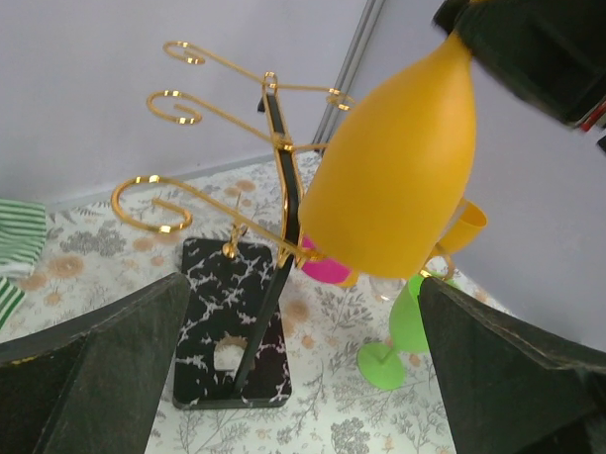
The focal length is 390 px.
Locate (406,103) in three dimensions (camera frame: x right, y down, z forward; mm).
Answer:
(47, -56, 174)

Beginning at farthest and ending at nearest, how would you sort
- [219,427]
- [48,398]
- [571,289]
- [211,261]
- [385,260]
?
[571,289], [211,261], [219,427], [385,260], [48,398]

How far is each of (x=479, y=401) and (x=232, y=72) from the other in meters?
0.692

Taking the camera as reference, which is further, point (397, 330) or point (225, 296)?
point (225, 296)

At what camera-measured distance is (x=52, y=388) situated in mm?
73

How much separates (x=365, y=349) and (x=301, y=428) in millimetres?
158

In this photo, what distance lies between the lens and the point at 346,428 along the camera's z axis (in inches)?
18.48

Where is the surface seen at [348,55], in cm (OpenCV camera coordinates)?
(10.2, -38.9, 87.8)

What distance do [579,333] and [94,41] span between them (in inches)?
37.64

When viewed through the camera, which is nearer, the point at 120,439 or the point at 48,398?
the point at 48,398

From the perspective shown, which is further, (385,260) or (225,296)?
(225,296)

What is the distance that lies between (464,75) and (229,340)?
0.424 meters

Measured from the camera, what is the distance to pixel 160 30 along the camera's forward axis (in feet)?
1.801

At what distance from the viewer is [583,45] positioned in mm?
180

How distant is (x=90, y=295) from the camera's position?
498 mm

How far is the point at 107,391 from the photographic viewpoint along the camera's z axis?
9.2cm

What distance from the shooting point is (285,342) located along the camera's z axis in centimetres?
53.5

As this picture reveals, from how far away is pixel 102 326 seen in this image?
3.60 inches

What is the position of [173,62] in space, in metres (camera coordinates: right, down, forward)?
(-0.199, -0.252, 0.596)

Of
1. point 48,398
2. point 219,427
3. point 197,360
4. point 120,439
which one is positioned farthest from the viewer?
point 197,360

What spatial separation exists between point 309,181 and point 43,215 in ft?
1.661

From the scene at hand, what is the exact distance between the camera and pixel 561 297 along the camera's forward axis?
2.413ft

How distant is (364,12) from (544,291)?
68.6cm
